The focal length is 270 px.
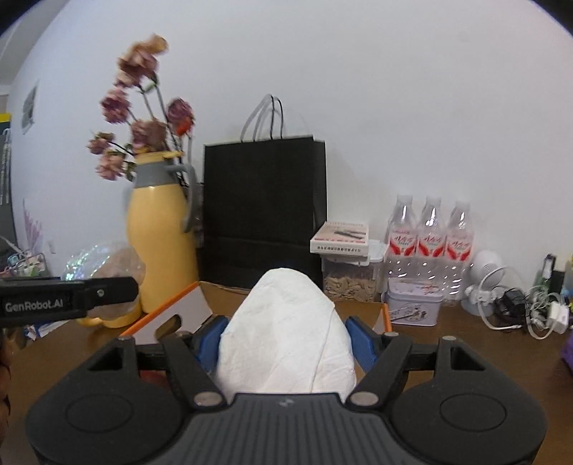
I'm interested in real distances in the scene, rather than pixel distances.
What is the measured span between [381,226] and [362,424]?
549 mm

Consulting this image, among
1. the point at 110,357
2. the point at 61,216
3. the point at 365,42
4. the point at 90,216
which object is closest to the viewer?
the point at 110,357

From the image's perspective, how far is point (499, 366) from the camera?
29.9 cm

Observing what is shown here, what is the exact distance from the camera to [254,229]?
1.735 ft

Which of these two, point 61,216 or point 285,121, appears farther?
point 61,216

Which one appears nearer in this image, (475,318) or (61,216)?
(475,318)

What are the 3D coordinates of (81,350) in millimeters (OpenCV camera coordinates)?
(-362, 162, 346)

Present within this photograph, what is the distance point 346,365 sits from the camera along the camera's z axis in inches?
4.07

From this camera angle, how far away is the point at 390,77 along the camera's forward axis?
1.438 ft

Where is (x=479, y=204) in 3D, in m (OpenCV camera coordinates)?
(0.414, -0.117, 0.456)

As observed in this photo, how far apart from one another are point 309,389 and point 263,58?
0.676 m

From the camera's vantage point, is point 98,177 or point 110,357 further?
point 98,177

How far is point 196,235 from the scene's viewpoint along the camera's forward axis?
584 millimetres

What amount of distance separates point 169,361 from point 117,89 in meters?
0.581

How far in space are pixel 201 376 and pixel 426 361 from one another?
3.02 inches

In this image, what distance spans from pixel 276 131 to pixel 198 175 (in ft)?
0.775

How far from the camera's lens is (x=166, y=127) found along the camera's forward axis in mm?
463

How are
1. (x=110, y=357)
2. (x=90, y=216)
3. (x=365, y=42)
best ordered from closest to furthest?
1. (x=110, y=357)
2. (x=365, y=42)
3. (x=90, y=216)

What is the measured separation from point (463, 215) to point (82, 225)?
1.372 metres

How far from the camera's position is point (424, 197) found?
49.8cm

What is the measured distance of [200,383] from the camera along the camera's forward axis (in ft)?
0.204

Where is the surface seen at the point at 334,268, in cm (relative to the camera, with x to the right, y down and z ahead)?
(8.6, 1.8, 47.9)

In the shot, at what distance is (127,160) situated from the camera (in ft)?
1.769
